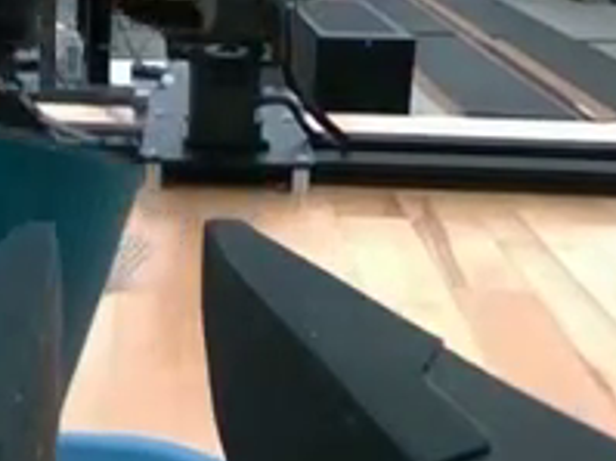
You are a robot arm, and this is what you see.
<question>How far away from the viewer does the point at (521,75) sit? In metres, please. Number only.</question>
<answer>3.636</answer>
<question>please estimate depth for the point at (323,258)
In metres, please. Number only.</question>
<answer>0.643</answer>
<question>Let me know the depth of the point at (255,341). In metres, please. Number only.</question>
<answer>0.091</answer>
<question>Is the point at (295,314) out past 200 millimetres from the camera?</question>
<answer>nope</answer>
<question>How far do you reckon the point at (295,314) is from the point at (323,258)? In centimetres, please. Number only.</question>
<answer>55.8</answer>
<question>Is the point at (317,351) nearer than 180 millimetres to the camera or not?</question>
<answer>yep</answer>
